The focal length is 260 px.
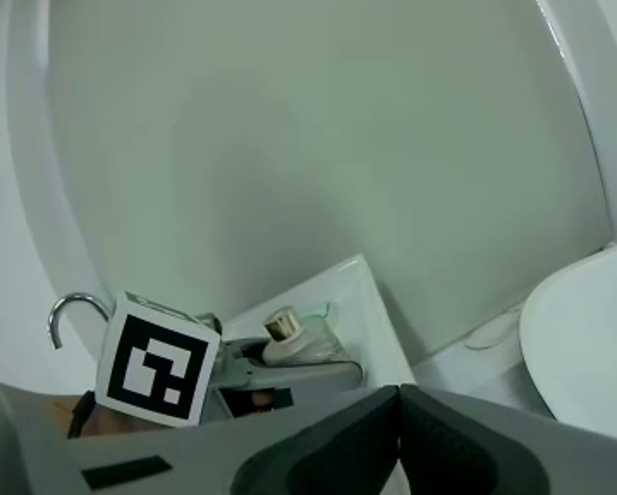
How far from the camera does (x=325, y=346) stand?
0.747 ft

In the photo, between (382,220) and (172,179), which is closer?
(382,220)

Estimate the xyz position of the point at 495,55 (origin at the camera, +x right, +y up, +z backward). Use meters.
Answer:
(0.449, 0.533, -0.479)

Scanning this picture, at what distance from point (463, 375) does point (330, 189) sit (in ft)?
1.891

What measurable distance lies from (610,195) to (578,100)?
1.098 feet

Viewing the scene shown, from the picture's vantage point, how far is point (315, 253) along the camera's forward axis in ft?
2.121

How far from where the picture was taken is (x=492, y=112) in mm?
511

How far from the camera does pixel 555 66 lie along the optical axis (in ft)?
1.443

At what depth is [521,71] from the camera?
0.470 m

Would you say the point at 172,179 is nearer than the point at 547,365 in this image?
No

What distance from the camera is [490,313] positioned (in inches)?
23.61

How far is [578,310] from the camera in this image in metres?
0.328

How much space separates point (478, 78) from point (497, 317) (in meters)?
0.679

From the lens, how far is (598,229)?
0.492 meters

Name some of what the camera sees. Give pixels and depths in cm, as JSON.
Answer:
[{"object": "bottle", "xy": [284, 329], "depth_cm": 22.7}]

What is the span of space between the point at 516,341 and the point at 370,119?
68.7 cm

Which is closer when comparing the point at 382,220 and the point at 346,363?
the point at 346,363

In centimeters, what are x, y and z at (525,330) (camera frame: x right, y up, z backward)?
(32.8, -13.4, -29.7)
